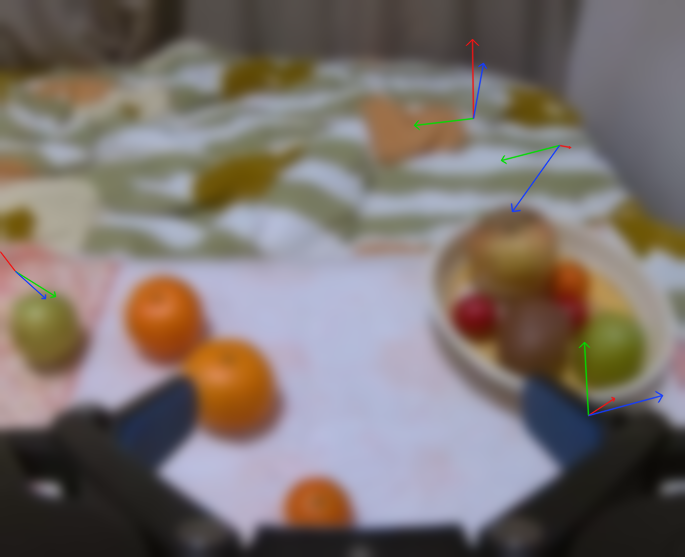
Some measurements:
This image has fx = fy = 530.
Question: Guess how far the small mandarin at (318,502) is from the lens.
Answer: The camera is 25.9 centimeters from the small mandarin at (318,502).

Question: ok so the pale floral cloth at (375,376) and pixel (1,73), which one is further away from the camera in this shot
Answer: I'd go with pixel (1,73).

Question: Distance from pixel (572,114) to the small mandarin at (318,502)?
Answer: I get 114.8 centimeters.

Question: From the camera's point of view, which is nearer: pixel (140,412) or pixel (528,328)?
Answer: Pixel (140,412), it seems.

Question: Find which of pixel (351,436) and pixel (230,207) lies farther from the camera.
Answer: pixel (230,207)

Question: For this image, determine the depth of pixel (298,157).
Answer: I'd say 86.5 centimeters.

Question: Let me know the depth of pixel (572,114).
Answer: About 113.0 centimeters.

